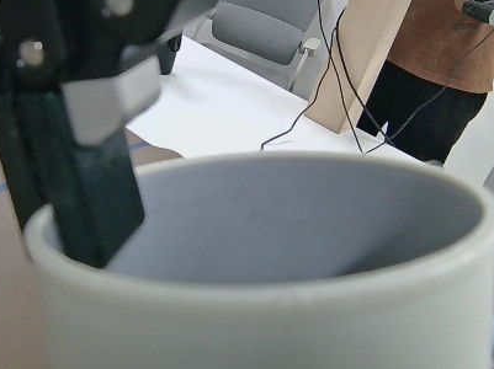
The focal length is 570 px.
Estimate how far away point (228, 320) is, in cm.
9.2
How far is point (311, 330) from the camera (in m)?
0.092
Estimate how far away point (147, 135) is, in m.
0.969
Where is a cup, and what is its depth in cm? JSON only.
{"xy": [293, 292], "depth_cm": 9.2}
